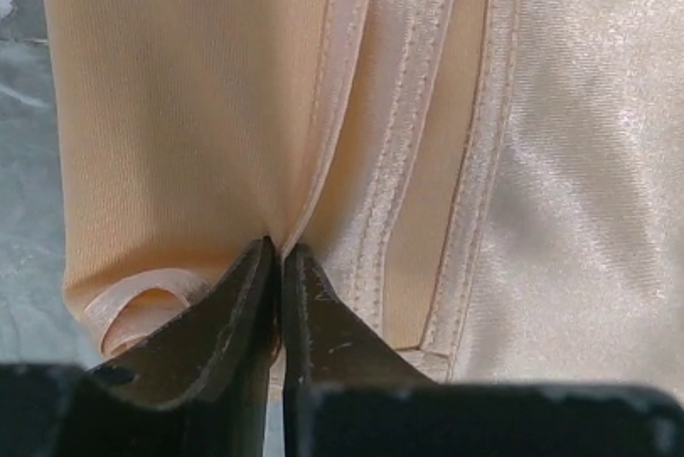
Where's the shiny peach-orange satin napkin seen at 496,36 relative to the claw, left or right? The answer is right.
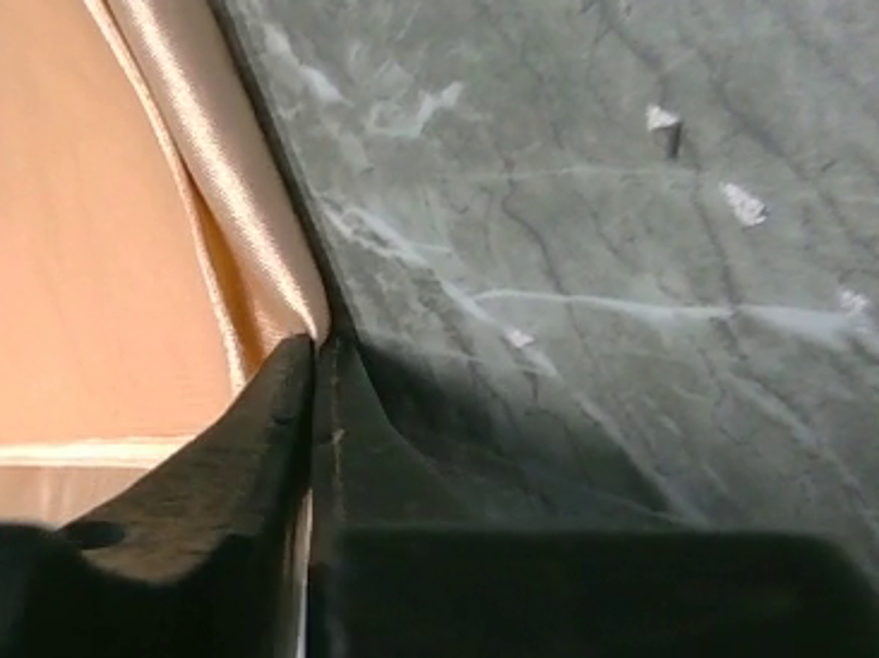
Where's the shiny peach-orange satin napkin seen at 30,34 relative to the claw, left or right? The answer is left.
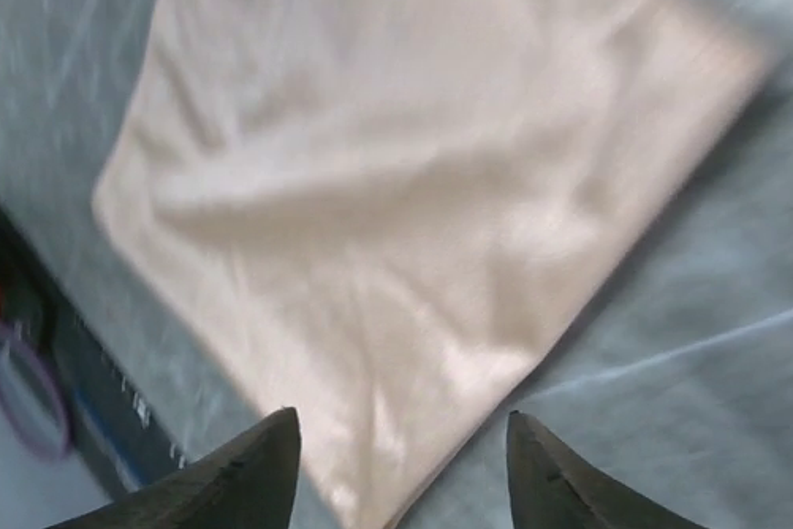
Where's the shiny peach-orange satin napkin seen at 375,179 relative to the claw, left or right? The answer is left.
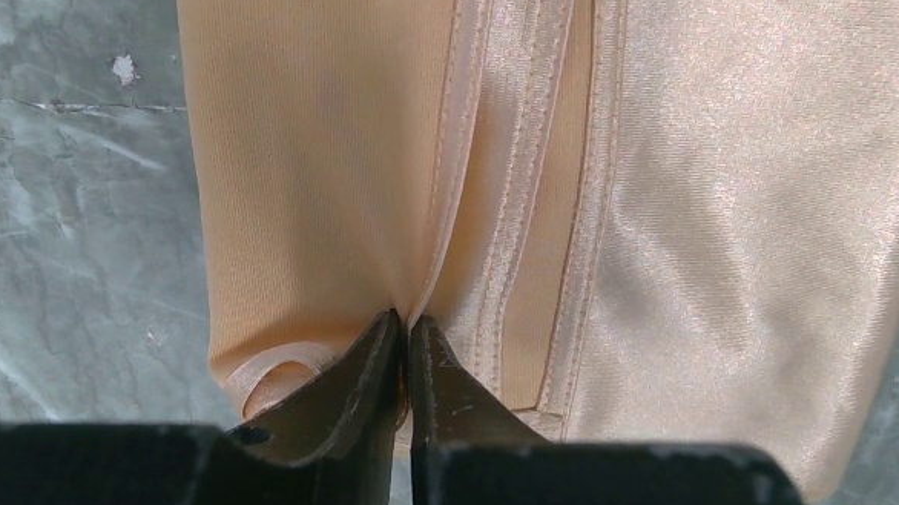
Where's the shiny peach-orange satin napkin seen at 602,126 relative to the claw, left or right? The answer is right.
